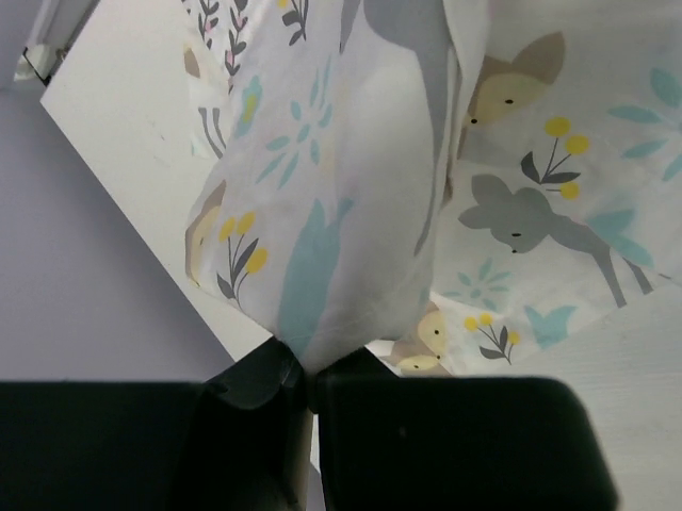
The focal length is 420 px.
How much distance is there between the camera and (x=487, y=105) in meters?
0.178

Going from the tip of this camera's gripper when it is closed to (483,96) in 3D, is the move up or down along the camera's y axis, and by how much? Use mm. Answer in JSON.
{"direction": "up", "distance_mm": 88}

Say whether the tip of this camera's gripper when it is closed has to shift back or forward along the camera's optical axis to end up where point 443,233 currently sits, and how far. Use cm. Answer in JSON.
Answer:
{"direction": "forward", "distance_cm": 6.4}

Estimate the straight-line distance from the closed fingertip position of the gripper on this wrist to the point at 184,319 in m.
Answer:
0.266

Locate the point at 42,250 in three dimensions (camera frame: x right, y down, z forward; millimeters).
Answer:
(-228, -9, 319)

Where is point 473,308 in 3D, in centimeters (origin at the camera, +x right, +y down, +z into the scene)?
(7.6, 2.6, 23.1)

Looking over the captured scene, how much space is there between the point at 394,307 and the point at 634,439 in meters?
0.219

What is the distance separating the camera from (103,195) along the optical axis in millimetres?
349

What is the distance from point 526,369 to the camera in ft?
0.786

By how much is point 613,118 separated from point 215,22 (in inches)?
7.83

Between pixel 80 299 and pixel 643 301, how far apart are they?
37.5 cm

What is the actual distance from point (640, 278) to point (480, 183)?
8.6cm

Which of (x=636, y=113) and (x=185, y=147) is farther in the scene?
(x=185, y=147)

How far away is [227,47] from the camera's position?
0.222 meters

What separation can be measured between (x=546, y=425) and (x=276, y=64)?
0.642 feet

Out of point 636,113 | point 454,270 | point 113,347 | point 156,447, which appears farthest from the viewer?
point 113,347

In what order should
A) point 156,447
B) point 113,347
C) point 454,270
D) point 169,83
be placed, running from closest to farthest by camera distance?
1. point 156,447
2. point 454,270
3. point 169,83
4. point 113,347

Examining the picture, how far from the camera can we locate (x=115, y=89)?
28.1 centimetres

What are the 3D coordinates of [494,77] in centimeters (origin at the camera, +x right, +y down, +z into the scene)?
(6.6, -7.7, 17.2)

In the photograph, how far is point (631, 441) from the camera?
0.238m

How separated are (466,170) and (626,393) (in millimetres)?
153

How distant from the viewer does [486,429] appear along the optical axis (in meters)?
0.031

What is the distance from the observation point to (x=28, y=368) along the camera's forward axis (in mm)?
289

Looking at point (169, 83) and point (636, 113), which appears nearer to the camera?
point (636, 113)

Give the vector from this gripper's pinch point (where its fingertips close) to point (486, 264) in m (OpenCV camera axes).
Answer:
(0.083, -0.016, 0.066)

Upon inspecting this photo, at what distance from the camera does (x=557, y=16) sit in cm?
15.6

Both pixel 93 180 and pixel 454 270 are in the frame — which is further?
pixel 93 180
